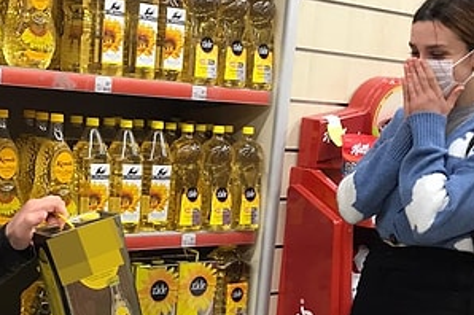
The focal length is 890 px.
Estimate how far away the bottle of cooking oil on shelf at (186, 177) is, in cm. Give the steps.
Opposite edges: (186, 122), (186, 231)
Physical size ~ 38.6 cm
Size in pixels = 231 - 122 = 109 px
Depth = focal length * physical size / size in pixels = 890 * 38.6 / 109 = 315.2 cm
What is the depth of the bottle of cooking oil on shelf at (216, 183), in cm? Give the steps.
Opposite edges: (219, 125), (217, 229)
Physical size ~ 37.9 cm
Size in pixels = sqrt((219 - 217)**2 + (229 - 125)**2) = 104 px
Depth = focal length * physical size / size in pixels = 890 * 37.9 / 104 = 324.3 cm
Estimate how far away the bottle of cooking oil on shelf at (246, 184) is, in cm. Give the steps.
Opposite edges: (250, 125), (246, 229)
Physical size ~ 37.9 cm
Size in pixels = sqrt((250 - 246)**2 + (229 - 125)**2) = 104 px
Depth = focal length * physical size / size in pixels = 890 * 37.9 / 104 = 324.3 cm
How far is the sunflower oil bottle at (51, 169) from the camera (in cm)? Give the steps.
Opposite edges: (51, 113), (71, 213)
Physical size ~ 32.3 cm
Size in pixels = sqrt((71 - 51)**2 + (213 - 113)**2) = 102 px
Depth = focal length * physical size / size in pixels = 890 * 32.3 / 102 = 281.8 cm
